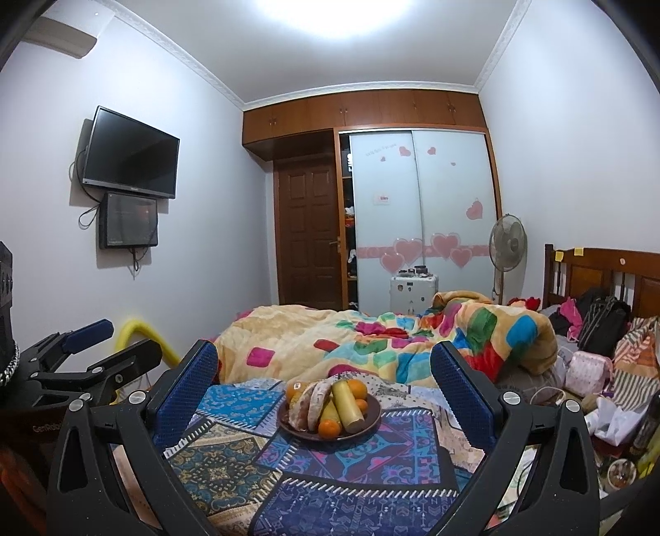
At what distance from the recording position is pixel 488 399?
0.068 m

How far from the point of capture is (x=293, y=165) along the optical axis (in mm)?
2935

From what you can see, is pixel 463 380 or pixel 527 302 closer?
pixel 463 380

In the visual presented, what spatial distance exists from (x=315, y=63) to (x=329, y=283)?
233.3 cm

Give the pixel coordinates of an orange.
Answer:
[329, 429]

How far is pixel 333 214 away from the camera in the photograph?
2.875m

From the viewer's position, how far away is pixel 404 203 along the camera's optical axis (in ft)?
7.020

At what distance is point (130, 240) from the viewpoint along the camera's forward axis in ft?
3.560

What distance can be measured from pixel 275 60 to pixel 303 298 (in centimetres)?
258.0

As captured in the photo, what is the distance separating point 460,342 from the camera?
2.458 ft

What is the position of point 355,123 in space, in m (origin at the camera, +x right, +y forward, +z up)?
(0.314, 2.112, 1.418)

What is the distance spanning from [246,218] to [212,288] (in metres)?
0.926

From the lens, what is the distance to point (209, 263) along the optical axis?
6.330 feet

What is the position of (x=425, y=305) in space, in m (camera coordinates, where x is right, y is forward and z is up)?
(0.769, 1.786, -0.241)

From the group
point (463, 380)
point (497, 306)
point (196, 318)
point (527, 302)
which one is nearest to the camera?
point (463, 380)

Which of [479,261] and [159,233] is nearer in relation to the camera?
[159,233]

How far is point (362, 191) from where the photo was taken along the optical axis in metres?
2.228

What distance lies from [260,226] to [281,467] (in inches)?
109.44
